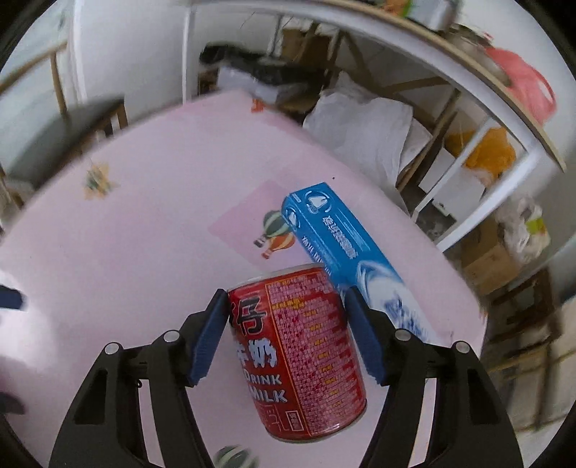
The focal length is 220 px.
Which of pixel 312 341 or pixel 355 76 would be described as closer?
pixel 312 341

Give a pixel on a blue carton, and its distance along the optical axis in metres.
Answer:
[338, 238], 0.185 metres

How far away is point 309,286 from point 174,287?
119mm

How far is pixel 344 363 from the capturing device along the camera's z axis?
99 millimetres

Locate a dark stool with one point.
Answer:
(72,130)

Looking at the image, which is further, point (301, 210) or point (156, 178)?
point (156, 178)

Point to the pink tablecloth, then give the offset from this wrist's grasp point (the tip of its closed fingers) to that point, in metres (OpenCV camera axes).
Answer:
(144, 234), offset (-0.136, -0.040, 0.053)

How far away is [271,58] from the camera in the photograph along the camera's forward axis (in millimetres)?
722

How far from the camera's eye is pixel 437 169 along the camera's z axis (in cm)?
98.9

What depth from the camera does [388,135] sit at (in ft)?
2.743

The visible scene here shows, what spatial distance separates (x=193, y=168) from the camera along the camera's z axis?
0.241 meters

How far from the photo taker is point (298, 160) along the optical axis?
287mm

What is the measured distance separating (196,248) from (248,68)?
0.764 metres

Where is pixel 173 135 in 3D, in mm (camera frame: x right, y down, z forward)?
(-164, -150, 271)

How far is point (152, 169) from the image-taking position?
0.229 metres

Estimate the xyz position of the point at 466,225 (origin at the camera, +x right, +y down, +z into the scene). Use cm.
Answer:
(43.3, -2.8, 39.7)

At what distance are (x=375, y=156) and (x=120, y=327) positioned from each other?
1.051 m

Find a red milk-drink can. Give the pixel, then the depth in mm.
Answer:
(306,353), 95 mm

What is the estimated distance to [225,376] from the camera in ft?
0.448

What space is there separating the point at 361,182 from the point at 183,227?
0.235 metres
